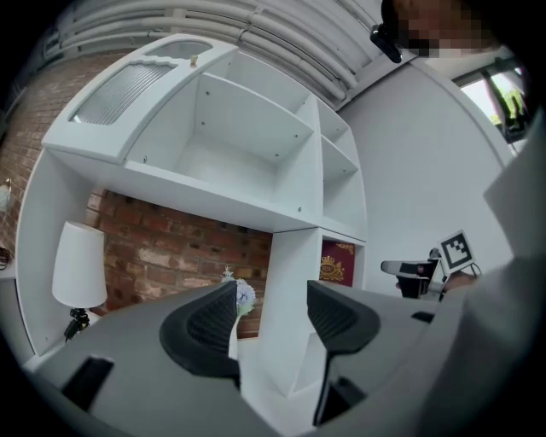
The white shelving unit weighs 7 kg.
Compute the depth of point <319, 247> in camera coordinates. No need to be exact. Answer: around 0.29m
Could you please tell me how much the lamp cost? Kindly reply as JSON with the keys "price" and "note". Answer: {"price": null, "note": "The price of the lamp can't be told from the photo."}
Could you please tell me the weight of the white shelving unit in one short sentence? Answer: The white shelving unit weighs 7 kg.
Depth of point <171, 148> from the viewer? No need to be exact. Answer: around 0.29m
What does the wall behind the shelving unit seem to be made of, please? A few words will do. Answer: It seems to be brick.
point <244, 309> vs point <171, 175>, which is further away Answer: point <244, 309>
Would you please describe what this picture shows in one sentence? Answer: A fisheye view past a dark two-fingered gripper shows a white cabinet with mostly empty shelves, a lamp with a white shade, a flower and a dark red item with gold markings, with another handheld gripper at the right.
Which has more distance from the camera: point <294, 112> or the book at <335, 263>? Answer: point <294, 112>
